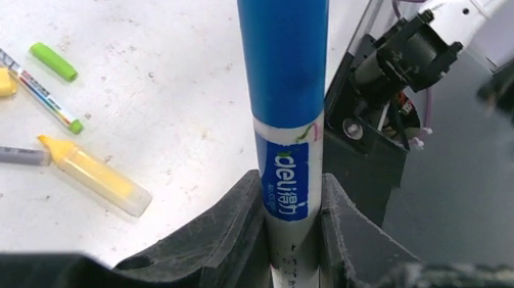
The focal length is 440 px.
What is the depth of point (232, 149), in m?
0.46
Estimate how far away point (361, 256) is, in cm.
7.9
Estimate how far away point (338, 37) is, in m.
0.64
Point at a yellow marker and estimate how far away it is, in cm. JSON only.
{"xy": [89, 171], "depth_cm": 36.7}
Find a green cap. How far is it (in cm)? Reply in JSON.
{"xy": [44, 53], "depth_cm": 39.2}
